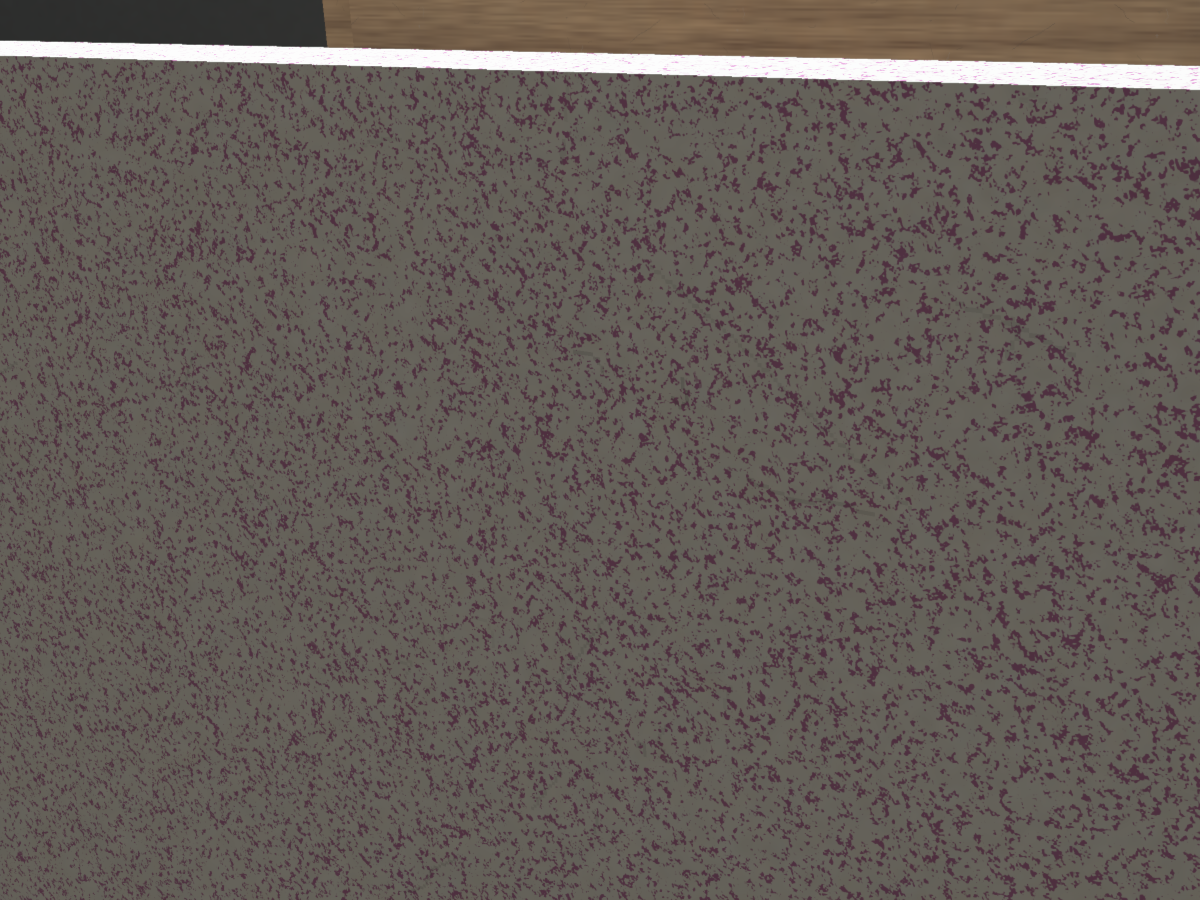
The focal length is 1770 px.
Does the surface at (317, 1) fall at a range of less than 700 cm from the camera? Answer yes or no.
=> yes
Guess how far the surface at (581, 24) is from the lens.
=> I'd say 65.4 cm.
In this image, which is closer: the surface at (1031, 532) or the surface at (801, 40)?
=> That's the surface at (1031, 532).
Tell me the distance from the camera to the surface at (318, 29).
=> About 408.4 cm.
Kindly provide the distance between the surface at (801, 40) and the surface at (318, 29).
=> I get 365.1 cm.
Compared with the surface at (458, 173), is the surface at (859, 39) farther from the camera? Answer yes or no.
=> yes
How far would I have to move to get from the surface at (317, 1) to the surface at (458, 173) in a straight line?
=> I'd say 395.2 cm.
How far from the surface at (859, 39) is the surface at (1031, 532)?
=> Roughly 37.7 cm in a straight line.
